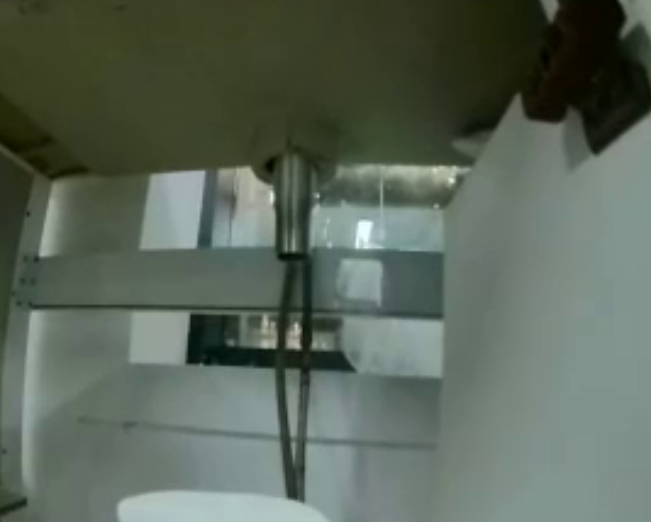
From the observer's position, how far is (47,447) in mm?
437

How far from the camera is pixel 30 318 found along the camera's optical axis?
48.9 cm

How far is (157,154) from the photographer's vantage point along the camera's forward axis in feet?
1.203

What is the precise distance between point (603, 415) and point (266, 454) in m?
0.444

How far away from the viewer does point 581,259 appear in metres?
0.117

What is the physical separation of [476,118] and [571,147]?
20.1 cm

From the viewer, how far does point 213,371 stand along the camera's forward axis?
1.553ft

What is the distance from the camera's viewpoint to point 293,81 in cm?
28.0

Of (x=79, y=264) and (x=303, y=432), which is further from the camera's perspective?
(x=79, y=264)

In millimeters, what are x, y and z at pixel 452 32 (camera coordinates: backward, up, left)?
(-234, 152, -84)

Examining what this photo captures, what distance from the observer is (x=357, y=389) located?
18.22 inches

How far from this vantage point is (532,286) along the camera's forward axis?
0.489 feet

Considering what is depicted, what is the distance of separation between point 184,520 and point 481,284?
7.57 inches

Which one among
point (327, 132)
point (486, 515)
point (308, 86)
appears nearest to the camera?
point (486, 515)

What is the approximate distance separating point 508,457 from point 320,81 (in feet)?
0.896

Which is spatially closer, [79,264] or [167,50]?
[167,50]

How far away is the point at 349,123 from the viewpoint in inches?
12.74

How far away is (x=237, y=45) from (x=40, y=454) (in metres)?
0.638

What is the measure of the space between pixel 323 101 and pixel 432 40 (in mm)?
96

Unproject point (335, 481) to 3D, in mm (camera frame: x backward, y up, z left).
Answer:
(-431, -291, -20)

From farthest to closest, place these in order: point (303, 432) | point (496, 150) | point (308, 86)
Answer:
point (303, 432), point (308, 86), point (496, 150)

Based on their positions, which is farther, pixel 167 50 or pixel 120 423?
pixel 120 423

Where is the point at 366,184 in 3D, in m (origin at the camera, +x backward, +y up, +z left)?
(-1.099, 0.224, -0.121)
